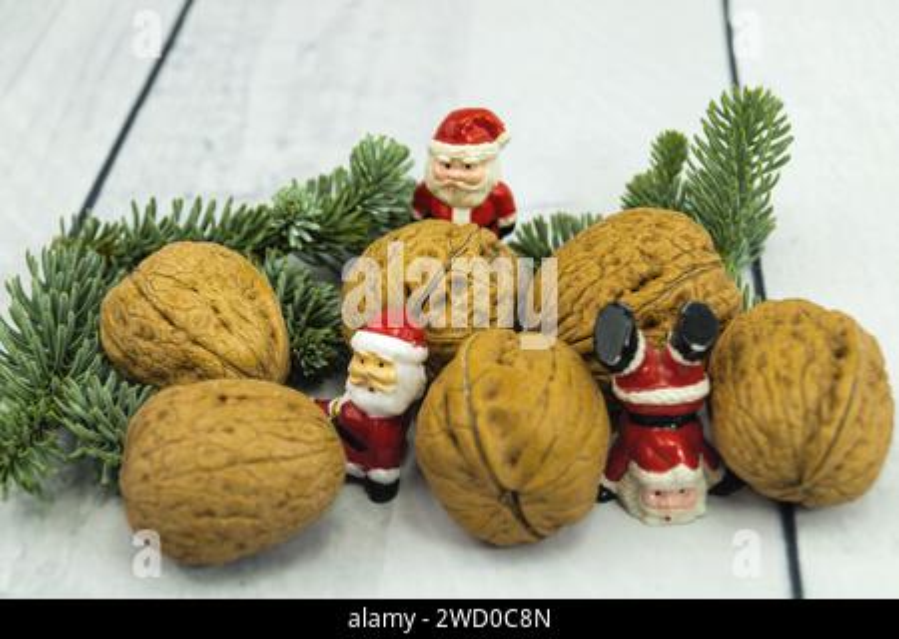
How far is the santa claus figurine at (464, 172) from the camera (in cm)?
28.8
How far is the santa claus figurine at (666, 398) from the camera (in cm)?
25.1
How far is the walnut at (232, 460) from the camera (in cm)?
23.7
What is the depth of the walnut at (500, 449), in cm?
23.8
